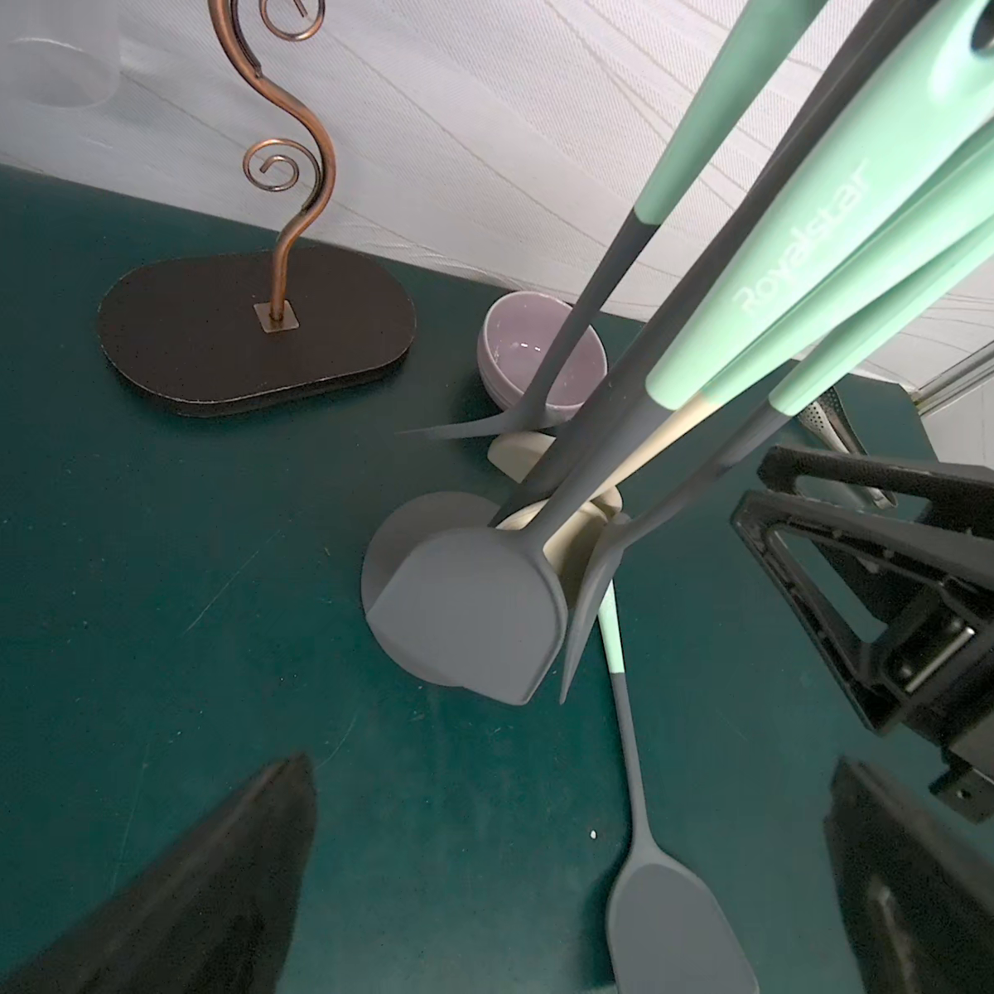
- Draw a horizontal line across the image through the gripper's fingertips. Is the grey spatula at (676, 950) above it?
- No.
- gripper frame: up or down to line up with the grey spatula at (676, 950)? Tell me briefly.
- Move down.
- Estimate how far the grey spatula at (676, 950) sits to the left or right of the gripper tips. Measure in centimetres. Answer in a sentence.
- Relative to the jaws, the side-to-side position of the grey spatula at (676, 950) is 6.8 centimetres right.
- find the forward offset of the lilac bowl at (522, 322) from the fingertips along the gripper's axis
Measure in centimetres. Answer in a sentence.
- The gripper's remaining advance to be level with the lilac bowl at (522, 322) is 43.9 centimetres.
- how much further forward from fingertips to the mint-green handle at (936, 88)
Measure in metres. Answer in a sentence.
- Measured along the approach axis, the fingertips are short of the mint-green handle at (936, 88) by 0.045 metres.
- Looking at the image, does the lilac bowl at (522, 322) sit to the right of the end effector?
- No
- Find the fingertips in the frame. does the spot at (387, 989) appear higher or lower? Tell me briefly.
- In the frame, the spot at (387, 989) appears lower than the fingertips.
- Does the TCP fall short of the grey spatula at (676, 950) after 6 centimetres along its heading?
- Yes
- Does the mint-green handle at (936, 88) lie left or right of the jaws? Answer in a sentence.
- To center on the mint-green handle at (936, 88), the arm must translate right.
